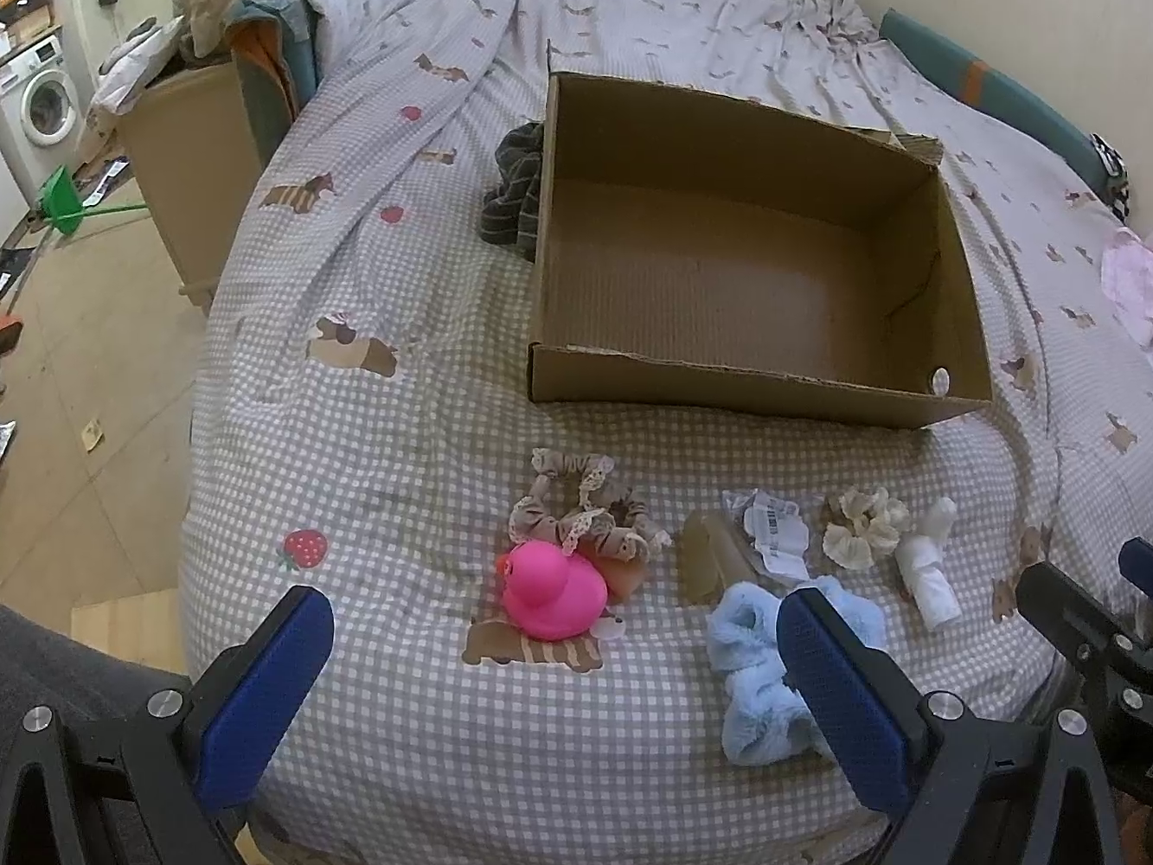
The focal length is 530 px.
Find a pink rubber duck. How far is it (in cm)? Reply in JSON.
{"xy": [553, 592], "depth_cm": 22.8}
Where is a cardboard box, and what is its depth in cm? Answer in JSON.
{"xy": [731, 253], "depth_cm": 36.2}
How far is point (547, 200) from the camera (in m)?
0.247
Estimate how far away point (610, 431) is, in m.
0.295
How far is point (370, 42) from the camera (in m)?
0.520
